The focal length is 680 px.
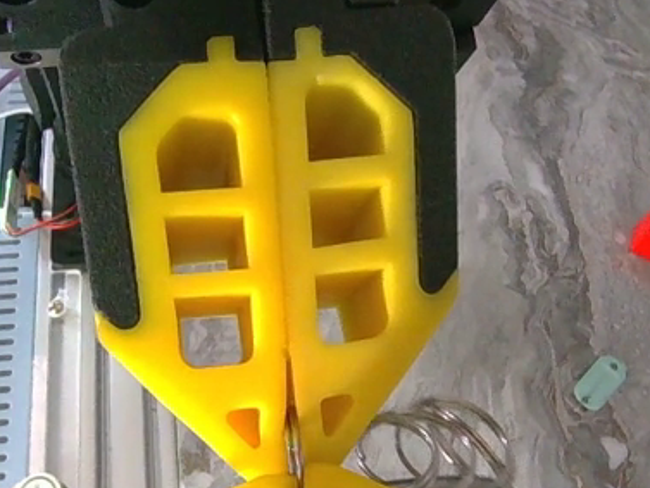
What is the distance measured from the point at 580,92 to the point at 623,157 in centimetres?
7.8

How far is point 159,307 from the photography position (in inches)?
3.47

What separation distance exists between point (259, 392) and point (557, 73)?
628 mm

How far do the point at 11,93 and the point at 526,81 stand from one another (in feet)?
1.49

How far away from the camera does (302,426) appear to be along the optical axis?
9.5cm

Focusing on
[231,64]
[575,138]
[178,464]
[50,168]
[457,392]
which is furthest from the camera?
[575,138]

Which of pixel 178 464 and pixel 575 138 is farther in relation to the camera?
pixel 575 138

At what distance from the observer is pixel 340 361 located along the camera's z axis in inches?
3.74

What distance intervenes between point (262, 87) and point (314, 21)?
0.036 ft

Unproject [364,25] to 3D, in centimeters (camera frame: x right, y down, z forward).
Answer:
(0.5, -2.9, 9.0)

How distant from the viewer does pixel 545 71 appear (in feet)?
2.12

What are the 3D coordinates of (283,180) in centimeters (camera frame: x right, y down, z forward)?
(-0.6, -0.8, 8.9)

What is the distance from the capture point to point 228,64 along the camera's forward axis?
0.09 m

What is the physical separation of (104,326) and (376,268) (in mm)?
38

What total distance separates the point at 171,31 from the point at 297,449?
60 mm

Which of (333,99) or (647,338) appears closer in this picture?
(333,99)

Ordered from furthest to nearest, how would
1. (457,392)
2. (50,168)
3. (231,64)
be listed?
(50,168) > (457,392) > (231,64)

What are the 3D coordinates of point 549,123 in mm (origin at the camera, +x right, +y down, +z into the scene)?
(200, -108, 613)

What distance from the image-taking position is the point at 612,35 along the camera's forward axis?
2.265 ft

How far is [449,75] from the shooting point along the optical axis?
94 millimetres

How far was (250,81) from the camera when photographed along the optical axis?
88mm

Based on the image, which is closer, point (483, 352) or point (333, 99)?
point (333, 99)

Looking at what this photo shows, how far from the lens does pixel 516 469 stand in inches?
17.54
